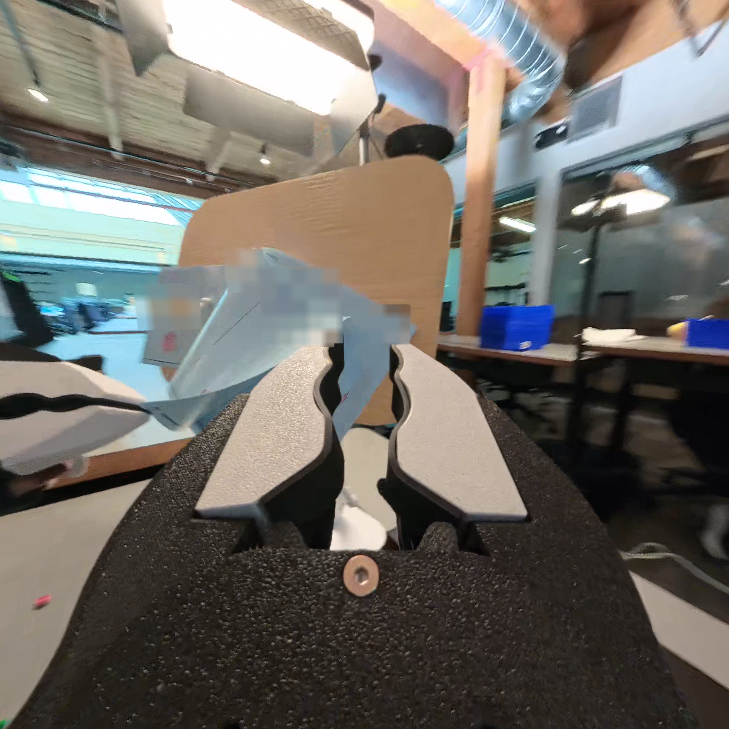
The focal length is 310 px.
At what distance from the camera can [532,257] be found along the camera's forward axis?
11.614 feet

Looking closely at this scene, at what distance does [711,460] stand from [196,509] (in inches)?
66.19

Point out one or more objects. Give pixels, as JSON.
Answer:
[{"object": "booklet", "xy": [252, 347]}]

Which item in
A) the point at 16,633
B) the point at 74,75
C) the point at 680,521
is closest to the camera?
the point at 16,633

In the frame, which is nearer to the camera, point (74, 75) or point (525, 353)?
point (525, 353)

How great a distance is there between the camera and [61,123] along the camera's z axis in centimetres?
413.2

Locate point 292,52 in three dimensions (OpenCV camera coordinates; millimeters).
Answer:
(-110, -479, 470)

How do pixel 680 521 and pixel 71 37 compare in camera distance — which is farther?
pixel 71 37

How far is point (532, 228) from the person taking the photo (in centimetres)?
353.4

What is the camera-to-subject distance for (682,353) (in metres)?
1.008

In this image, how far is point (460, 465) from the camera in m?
0.072

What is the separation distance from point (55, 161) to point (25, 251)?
1.333m

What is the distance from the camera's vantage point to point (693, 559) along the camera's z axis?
3.881 feet

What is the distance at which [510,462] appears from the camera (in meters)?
0.073

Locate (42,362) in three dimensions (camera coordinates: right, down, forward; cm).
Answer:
(-17.6, -0.1, 16.7)

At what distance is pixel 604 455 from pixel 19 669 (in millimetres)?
1966

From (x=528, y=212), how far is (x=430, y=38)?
6.907 feet

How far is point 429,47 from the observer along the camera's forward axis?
235.4cm
